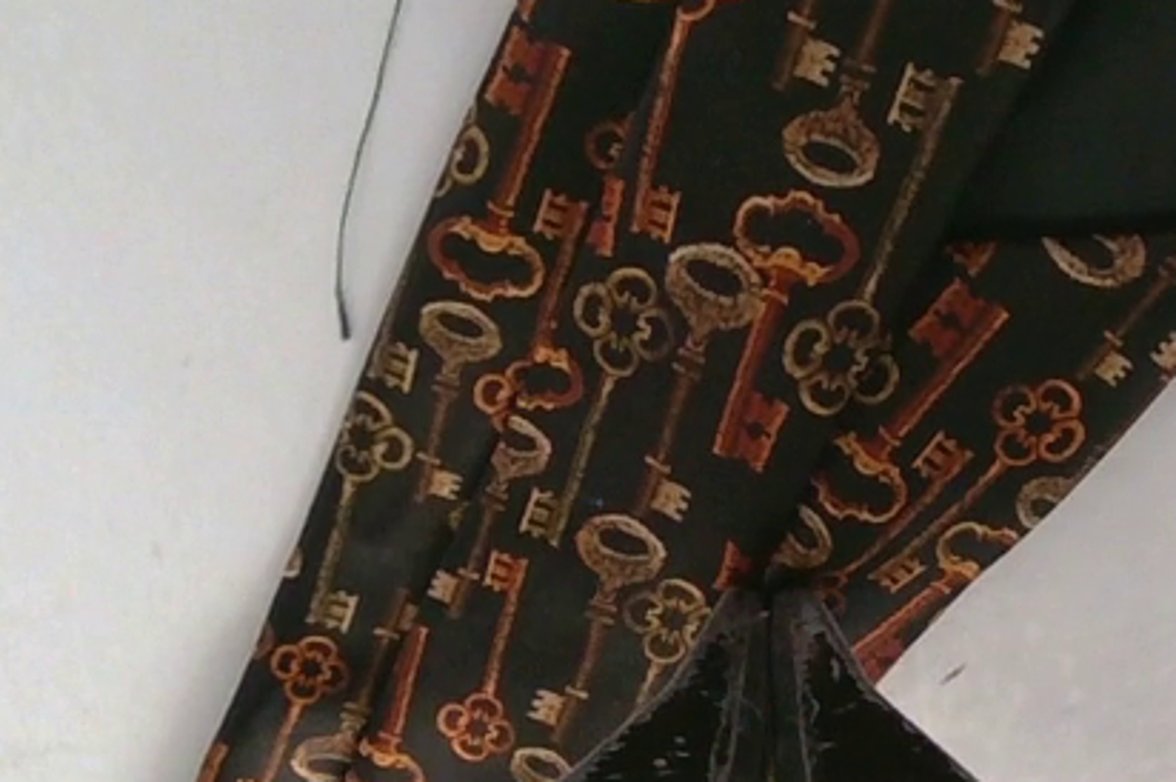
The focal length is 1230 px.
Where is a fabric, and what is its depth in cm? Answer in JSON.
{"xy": [874, 189], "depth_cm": 12.7}
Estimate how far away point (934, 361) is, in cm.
13.7
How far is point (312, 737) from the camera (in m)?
0.17
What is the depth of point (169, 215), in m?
0.14
